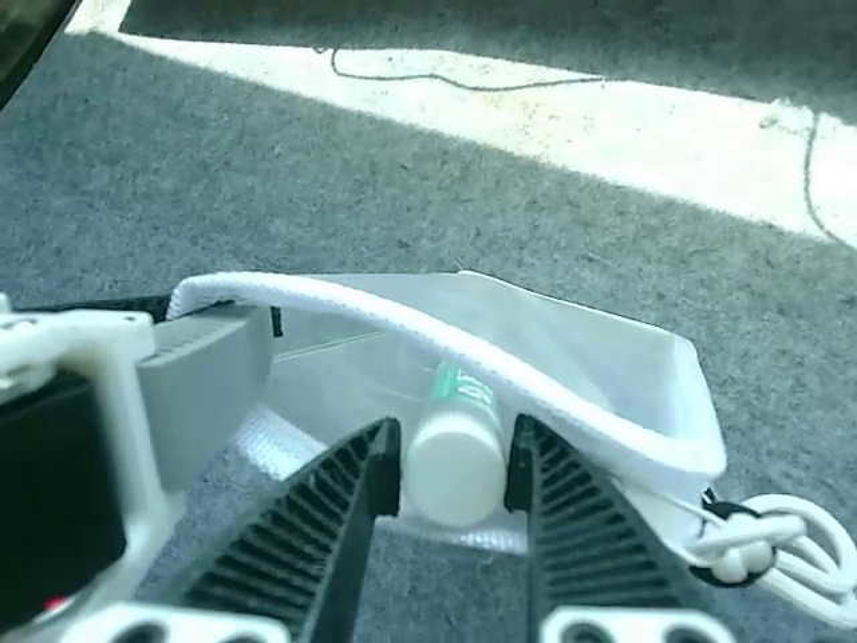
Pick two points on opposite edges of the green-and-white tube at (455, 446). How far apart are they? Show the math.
True span ~ 1.9 cm
Opposite edges: (414, 435), (505, 461)
Span in the image = sqrt((505 - 414)**2 + (461 - 435)**2) = 95 px
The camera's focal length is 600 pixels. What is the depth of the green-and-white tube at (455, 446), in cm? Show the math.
Distance from the camera = focal length * true span / span in the image = 600 * 1.9 / 95 = 12.0 cm
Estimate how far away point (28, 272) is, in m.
0.457
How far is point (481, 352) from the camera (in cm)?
12.4
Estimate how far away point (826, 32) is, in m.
0.333
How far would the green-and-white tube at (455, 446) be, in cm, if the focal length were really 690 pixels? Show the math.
Distance from the camera = focal length * true span / span in the image = 690 * 1.9 / 95 = 13.8 cm
